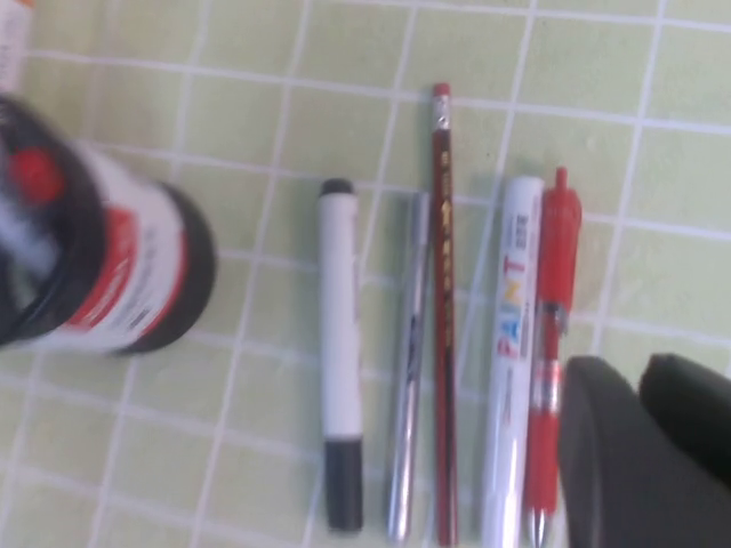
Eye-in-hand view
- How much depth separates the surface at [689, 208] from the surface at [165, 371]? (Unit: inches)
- Roughly 2.0 in.
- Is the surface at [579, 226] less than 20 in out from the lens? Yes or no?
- yes
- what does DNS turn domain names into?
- IP addresses
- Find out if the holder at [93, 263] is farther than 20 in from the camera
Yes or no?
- no
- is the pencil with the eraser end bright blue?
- No, it's dark red.
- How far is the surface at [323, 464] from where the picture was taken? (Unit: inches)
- Its depth is about 11.4 in.
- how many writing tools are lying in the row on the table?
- There are five lying in the row.
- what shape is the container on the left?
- Roughly cylindrical
